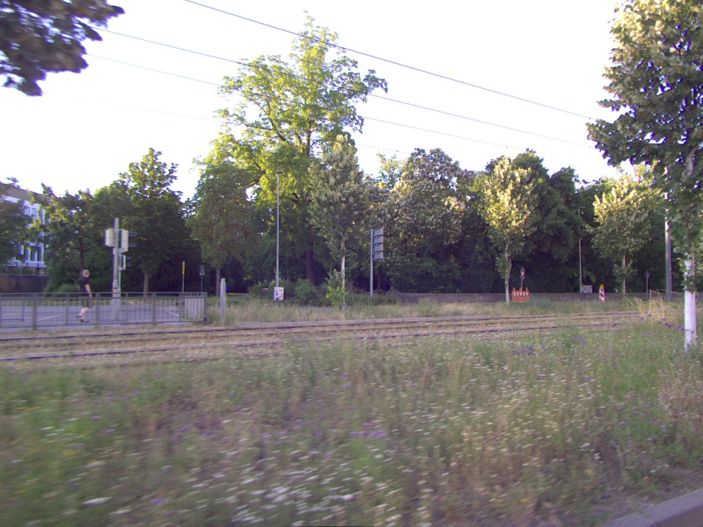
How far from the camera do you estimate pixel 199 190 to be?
94.3 feet

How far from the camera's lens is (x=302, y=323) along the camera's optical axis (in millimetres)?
13221

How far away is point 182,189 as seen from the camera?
113 feet

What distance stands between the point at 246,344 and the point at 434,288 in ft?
91.9

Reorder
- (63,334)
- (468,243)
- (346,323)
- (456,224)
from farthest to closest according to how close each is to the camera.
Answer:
(468,243) > (456,224) > (346,323) > (63,334)

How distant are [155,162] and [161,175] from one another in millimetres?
1324

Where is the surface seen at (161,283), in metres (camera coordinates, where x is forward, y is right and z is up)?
(42.24, -18.83, -1.96)

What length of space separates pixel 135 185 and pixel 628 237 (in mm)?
34141

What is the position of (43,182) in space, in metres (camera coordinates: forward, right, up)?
(33.81, -24.71, 6.24)

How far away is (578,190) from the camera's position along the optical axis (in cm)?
4650

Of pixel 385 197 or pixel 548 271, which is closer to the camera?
pixel 385 197

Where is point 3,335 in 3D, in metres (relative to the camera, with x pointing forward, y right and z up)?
(9.75, -8.10, -1.62)

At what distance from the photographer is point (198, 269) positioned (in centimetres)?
3672

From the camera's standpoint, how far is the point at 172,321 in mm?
13403

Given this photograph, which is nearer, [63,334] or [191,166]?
[63,334]

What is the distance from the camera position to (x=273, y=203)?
3252 centimetres

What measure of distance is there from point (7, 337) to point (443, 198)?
29.3 meters

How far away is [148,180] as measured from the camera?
109ft

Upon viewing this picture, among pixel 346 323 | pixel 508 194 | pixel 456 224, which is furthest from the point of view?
pixel 456 224

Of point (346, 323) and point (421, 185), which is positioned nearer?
point (346, 323)

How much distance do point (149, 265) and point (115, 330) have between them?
83.3 ft

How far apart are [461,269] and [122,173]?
29166 mm

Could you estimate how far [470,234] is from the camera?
3952 centimetres
